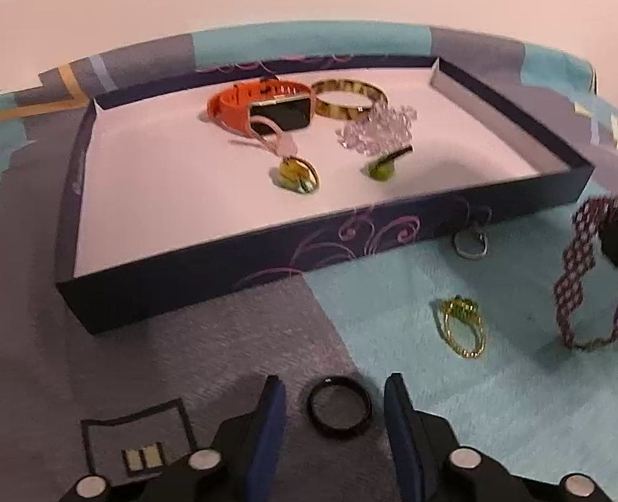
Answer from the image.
the depth at the surface at 467,136? Report lengths in millimeters. Roughly is fine. 266 mm.
Is the surface at 133,123 or the surface at 451,223 the nearer one? The surface at 451,223.
The surface at 232,397 or the surface at 262,273: which one is farther away from the camera? The surface at 262,273.
whether the surface at 300,475 is farther from the viewer than the surface at 245,133
(Y/N) N.
Measure how far the surface at 451,223 and the surface at 300,475 are from each other. Report lengths in millimeters. Roughly is fine. 132 mm.
In the actual world, the surface at 262,273 is how far from the surface at 245,133? Report lengths in millimeters. Roughly is fine. 120 mm.
